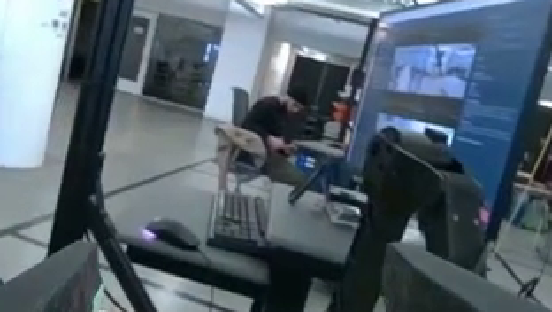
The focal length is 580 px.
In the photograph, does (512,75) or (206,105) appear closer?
(512,75)

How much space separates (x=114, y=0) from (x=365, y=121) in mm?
940

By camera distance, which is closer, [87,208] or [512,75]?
[87,208]

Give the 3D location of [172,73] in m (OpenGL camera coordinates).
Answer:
(-1.015, 0.795, -5.507)

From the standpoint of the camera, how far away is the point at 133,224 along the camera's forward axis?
1188mm

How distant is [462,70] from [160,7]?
15.375 feet

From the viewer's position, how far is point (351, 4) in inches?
213.96

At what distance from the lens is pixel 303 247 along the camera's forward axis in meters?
1.15

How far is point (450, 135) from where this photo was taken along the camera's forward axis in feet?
3.66

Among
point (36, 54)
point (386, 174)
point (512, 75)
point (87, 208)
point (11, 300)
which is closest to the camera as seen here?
point (11, 300)

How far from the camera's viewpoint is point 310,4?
17.791ft

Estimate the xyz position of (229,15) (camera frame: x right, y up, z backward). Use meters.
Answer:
(-0.466, 1.335, -5.497)

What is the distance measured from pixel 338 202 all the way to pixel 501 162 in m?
0.61

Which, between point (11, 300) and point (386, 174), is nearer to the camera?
point (11, 300)

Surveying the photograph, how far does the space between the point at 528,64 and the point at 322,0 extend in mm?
4654

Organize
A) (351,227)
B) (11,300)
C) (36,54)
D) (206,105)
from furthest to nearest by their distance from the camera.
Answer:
1. (206,105)
2. (36,54)
3. (351,227)
4. (11,300)

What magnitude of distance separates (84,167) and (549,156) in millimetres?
5696

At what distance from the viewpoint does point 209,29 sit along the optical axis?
5.47 meters

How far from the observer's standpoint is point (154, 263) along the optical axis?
111.6 cm

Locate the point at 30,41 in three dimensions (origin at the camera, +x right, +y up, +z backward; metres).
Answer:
(-1.807, 0.844, -4.038)

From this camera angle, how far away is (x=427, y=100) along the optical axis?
1222mm

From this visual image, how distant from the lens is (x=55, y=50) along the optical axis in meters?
4.23

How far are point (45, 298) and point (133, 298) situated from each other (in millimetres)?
696
